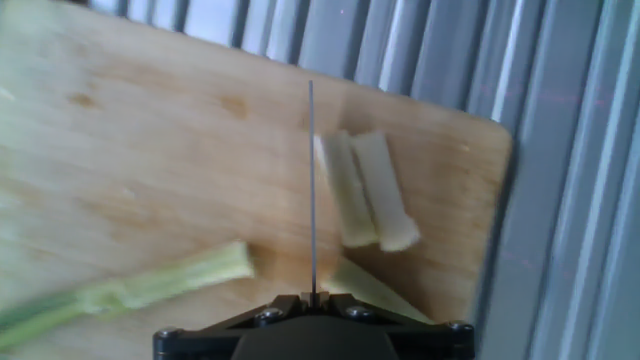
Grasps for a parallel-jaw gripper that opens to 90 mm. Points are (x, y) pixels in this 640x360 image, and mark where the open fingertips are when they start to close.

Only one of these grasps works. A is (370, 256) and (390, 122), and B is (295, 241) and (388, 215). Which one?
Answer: A

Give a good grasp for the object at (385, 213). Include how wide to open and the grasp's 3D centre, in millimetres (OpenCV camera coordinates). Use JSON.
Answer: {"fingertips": [[300, 214], [431, 176]], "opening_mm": 89, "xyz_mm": [28, 13, 295]}

